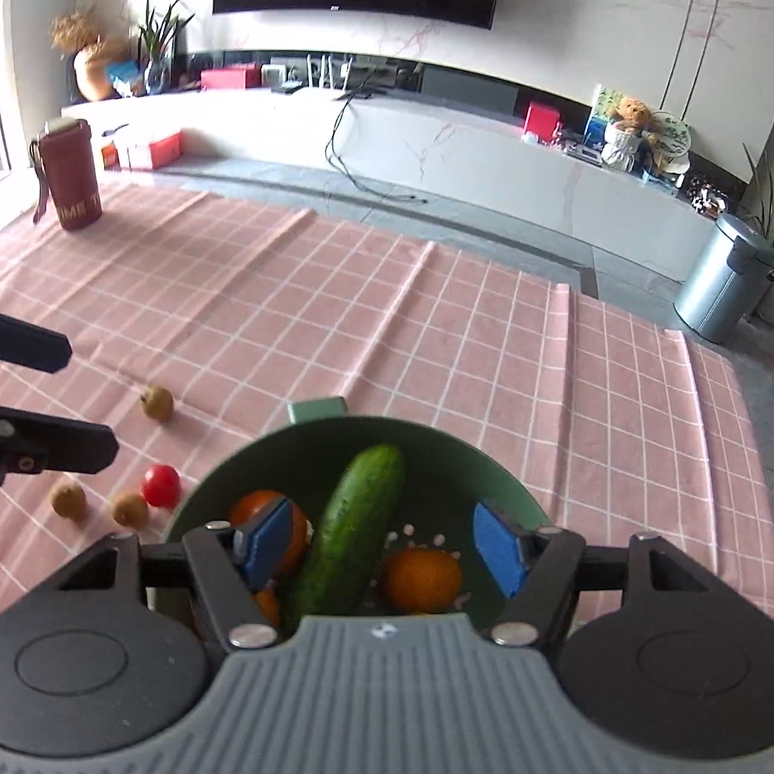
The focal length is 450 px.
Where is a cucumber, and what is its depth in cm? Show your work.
Position in the image: (356, 524)
Opposite edges: (315, 527), (379, 560)
Apparent size = √((379 − 315)² + (560 − 527)²) = 72 px
Actual size ≈ 3.7 cm
Depth = focal length × actual size / apparent size = 450 × 3.7 / 72 = 23.1 cm
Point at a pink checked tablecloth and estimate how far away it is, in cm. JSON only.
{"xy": [392, 310], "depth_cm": 43.4}
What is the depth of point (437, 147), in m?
1.449
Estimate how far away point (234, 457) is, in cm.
21.8
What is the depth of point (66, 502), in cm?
24.4
